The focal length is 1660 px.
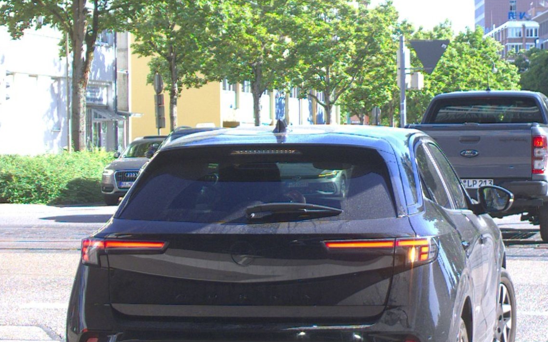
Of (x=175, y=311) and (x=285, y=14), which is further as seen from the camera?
(x=285, y=14)

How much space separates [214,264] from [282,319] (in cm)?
37

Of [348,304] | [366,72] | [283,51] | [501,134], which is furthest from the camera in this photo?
[366,72]

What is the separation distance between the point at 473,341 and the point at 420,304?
55 centimetres

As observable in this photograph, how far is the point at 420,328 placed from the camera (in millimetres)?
6694

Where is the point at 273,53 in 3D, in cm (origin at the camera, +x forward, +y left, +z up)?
(5833, 2, 410)

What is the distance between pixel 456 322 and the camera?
6722mm

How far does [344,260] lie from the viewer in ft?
22.1

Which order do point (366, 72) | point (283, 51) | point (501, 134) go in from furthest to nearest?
point (366, 72) → point (283, 51) → point (501, 134)

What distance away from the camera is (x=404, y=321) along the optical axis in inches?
265

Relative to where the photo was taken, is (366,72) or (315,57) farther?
(366,72)

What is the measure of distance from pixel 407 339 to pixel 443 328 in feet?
0.51

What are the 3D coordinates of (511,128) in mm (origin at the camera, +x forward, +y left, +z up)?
(18309, -2635, 467)

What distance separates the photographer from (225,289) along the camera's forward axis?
6780 mm

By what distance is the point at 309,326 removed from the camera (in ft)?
22.4

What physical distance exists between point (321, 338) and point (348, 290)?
0.84ft

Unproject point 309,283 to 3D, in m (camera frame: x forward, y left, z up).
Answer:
(6.79, -0.15, -0.46)

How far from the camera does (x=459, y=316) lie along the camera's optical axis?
6973 millimetres

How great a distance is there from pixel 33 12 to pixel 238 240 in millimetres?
43588

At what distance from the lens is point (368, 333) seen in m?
6.67

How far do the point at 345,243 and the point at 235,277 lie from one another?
1.54 feet

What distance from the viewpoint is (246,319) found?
679 cm

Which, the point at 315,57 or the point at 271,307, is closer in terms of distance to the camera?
the point at 271,307
